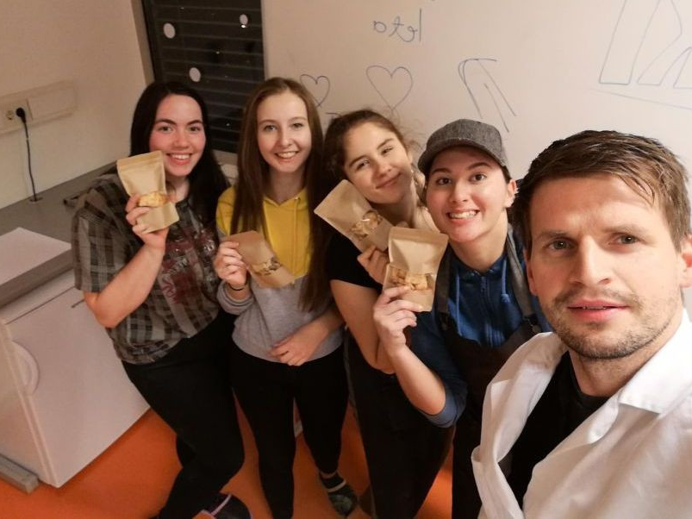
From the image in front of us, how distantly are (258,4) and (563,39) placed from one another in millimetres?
1048

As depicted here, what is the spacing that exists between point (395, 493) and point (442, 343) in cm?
57

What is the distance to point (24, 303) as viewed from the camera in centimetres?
167

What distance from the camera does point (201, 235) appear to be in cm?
144

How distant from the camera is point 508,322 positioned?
1.19m

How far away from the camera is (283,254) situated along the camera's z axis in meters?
1.44

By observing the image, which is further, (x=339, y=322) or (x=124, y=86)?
(x=124, y=86)

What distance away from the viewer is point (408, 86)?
170cm

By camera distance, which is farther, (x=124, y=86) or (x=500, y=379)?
(x=124, y=86)

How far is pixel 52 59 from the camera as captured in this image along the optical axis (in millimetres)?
2087

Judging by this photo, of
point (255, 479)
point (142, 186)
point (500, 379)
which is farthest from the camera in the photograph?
point (255, 479)

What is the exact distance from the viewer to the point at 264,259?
1339mm

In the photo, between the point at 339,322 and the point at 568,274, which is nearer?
the point at 568,274

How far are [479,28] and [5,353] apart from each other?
172 cm

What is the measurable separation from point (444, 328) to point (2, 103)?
69.2 inches

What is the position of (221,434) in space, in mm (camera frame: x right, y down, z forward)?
(-355, 499, 1551)

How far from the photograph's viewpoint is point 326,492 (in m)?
1.95

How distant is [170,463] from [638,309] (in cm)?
183

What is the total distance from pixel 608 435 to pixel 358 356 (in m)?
0.77

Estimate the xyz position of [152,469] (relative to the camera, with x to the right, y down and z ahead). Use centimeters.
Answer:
(-73, 79, 205)

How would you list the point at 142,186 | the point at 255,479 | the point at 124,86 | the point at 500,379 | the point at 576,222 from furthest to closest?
the point at 124,86 > the point at 255,479 > the point at 142,186 > the point at 500,379 > the point at 576,222

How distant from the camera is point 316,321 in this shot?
4.87 ft

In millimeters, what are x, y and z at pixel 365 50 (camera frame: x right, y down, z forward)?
(63, -664, 1732)
